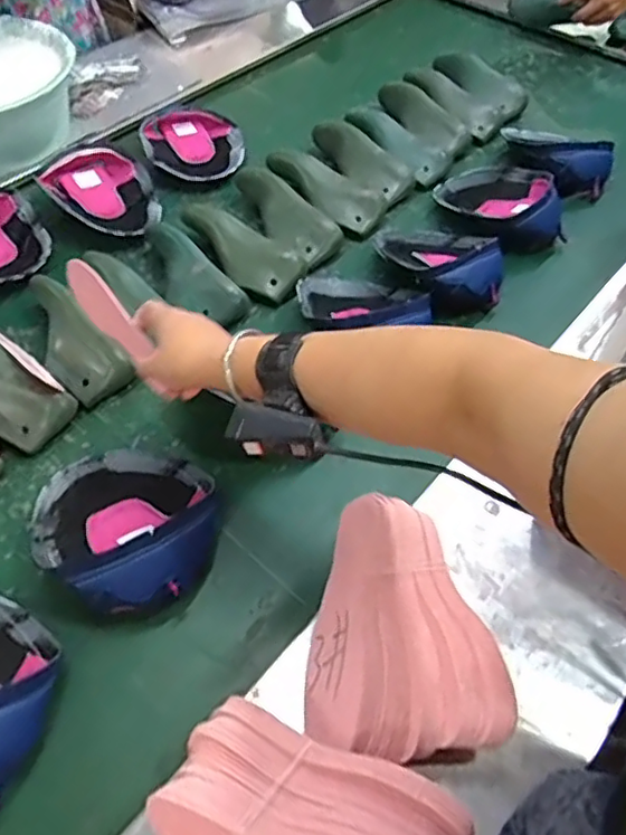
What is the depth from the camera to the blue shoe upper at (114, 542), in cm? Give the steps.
Edges: (29, 529), (221, 529)
Actual size across the view ≈ 18.4 cm
Size in the image = 221 - 29 = 192 px
Focal length ≈ 680 px
Distance = focal length * actual size / size in the image = 680 * 18.4 / 192 = 65.2 cm
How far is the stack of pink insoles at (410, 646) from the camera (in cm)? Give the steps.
Edges: (399, 498), (399, 764)
Actual size across the view ≈ 21.8 cm
Size in the image = 764 - 498 = 266 px
Distance = focal length * actual size / size in the image = 680 * 21.8 / 266 = 55.7 cm
